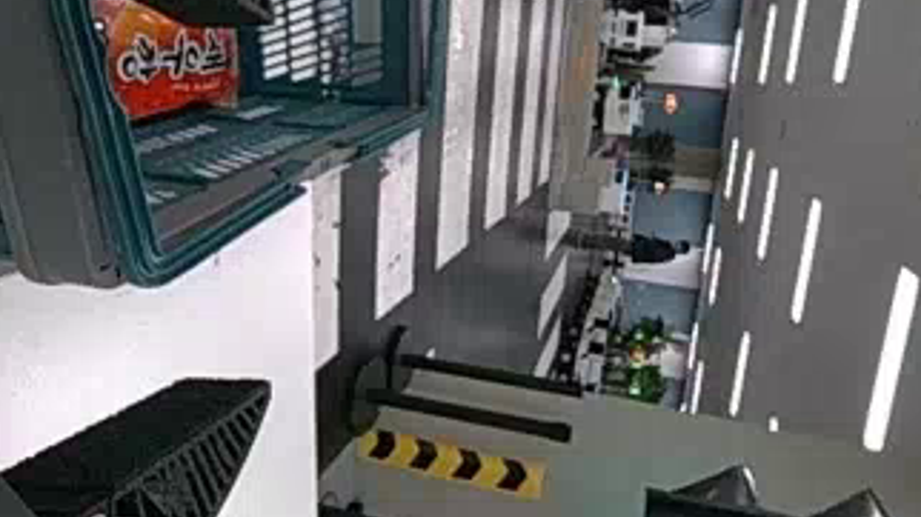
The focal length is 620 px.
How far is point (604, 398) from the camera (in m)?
3.111
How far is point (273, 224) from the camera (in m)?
0.557
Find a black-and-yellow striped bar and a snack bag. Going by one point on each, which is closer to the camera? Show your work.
Black-and-yellow striped bar: at (441, 461), depth ≈ 253.2 cm
Snack bag: at (173, 61), depth ≈ 36.9 cm
Depths: 36.9 < 253.2
Answer: snack bag
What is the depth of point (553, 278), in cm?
785.5
